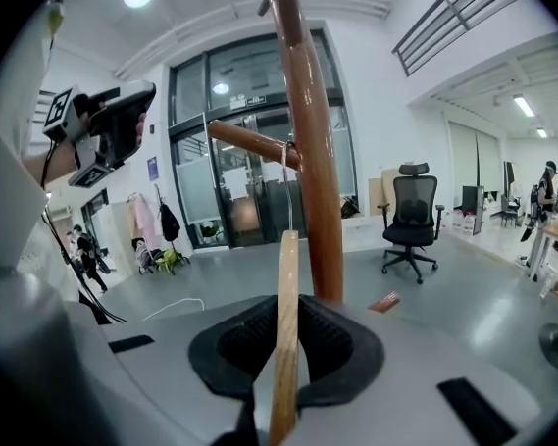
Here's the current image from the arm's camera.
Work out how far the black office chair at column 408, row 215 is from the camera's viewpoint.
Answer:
1.47 meters
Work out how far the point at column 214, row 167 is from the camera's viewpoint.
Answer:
2.81 meters
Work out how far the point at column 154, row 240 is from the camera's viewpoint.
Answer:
2.83 meters
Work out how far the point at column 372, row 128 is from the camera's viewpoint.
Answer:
2.10 meters
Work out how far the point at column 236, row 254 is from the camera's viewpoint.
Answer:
2.87 meters
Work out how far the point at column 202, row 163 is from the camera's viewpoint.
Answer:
2.81 meters
